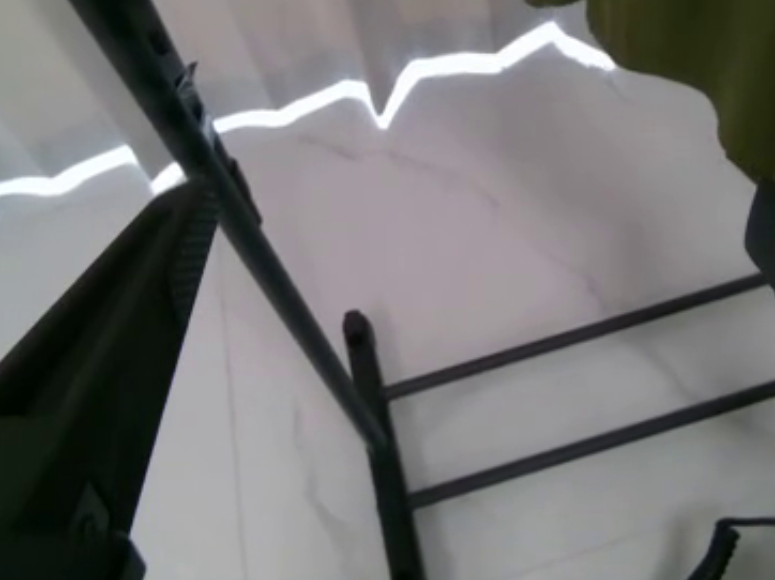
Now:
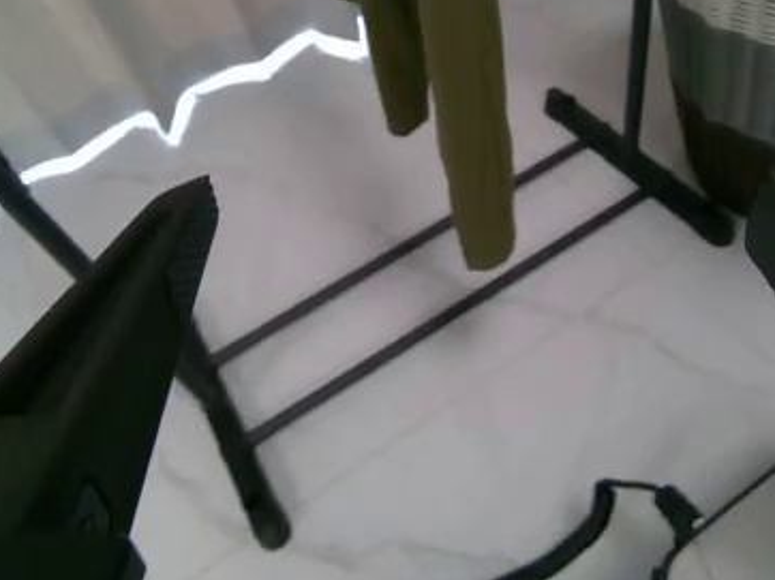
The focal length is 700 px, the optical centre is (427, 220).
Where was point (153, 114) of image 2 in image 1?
[367, 86]
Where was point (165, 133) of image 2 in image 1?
[377, 110]
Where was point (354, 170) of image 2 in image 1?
[577, 205]
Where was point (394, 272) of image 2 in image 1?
[606, 347]
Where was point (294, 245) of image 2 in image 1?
[495, 278]
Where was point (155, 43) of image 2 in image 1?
[389, 13]
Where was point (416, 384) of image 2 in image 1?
[610, 495]
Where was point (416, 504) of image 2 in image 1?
out of view
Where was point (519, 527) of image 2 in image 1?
out of view
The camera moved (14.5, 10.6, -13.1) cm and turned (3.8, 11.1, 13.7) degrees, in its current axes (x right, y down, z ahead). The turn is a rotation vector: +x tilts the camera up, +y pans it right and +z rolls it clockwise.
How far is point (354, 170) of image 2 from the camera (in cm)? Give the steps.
In image 1: (577, 205)
Lens distortion: small
With the camera's turn undone = (577, 205) rotated by (-3.8, -11.1, -13.7) degrees = (438, 233)
Shift in x = 438 − 354 = 84 px
Pixels from centre = 438 − 427 = 11 px
Depth = (focal length × move right − pixels from centre × move ahead) ÷ shift = (700 × 14.5 − 11 × (-13.1)) ÷ 84 = (10150 − (-144.1)) ÷ 84 = 10294.1 ÷ 84 = 122.5 cm
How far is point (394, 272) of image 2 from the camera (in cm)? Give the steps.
In image 1: (606, 347)
Lens distortion: small
With the camera's turn undone = (606, 347) rotated by (-3.8, -11.1, -13.7) degrees = (499, 361)
Shift in x = 499 − 394 = 105 px
Pixels from centre = 499 − 427 = 72 px
Depth = (focal length × move right − pixels from centre × move ahead) ÷ shift = (700 × 14.5 − 72 × (-13.1)) ÷ 105 = (10150 − (-943.2)) ÷ 105 = 11093.2 ÷ 105 = 105.6 cm
